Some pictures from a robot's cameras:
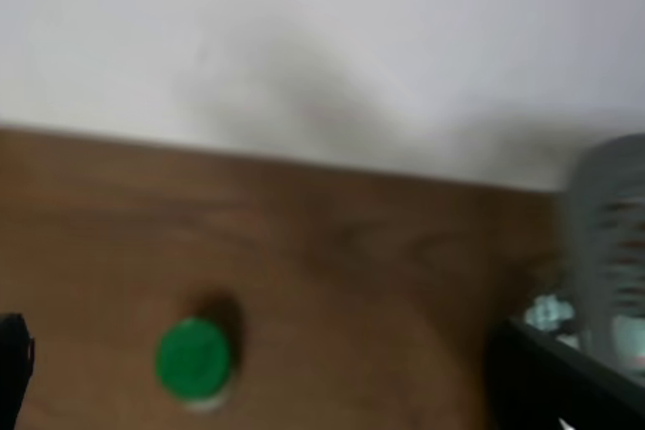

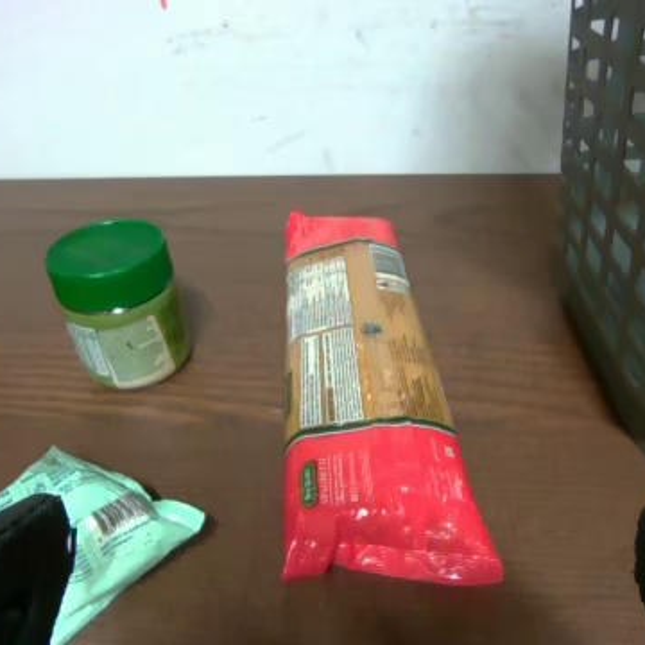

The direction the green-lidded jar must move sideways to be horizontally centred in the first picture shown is right.
